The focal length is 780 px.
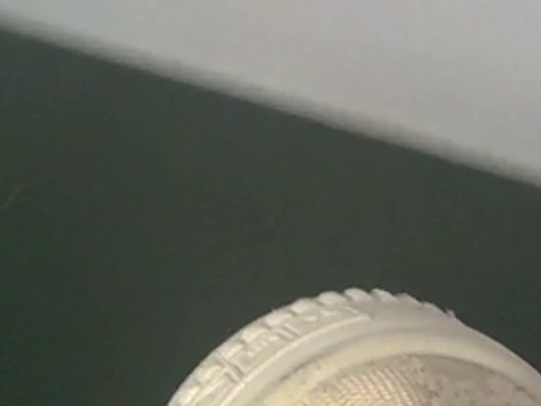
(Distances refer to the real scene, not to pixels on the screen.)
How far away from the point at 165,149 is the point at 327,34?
0.150m

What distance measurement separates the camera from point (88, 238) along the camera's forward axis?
0.545m

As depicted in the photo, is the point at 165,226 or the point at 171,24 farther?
the point at 171,24

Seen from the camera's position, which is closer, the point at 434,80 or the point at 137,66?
the point at 434,80

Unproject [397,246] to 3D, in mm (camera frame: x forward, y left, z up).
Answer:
(514, -84, -29)

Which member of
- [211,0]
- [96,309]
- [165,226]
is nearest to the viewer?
[96,309]

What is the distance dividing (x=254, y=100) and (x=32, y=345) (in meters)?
0.272

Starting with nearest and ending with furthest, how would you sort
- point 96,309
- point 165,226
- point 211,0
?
point 96,309
point 165,226
point 211,0

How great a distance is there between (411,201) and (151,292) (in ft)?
0.621

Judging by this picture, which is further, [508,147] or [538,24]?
[508,147]

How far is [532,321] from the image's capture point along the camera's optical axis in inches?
18.13

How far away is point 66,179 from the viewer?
1.945 feet

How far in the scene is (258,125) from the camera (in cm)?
61.8

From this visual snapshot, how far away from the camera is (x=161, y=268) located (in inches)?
20.42

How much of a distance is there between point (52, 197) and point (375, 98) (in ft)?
0.831

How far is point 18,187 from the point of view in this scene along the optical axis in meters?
0.590

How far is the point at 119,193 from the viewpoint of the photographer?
0.575 m

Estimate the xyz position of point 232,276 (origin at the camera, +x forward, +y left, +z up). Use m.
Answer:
(0.509, 0.024, -0.049)

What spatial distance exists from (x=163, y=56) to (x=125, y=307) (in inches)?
11.09

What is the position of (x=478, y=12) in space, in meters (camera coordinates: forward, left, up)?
(0.515, -0.135, 0.122)

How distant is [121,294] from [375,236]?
0.172 metres

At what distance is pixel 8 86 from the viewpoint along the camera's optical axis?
686 mm

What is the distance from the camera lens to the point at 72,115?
64.8 centimetres
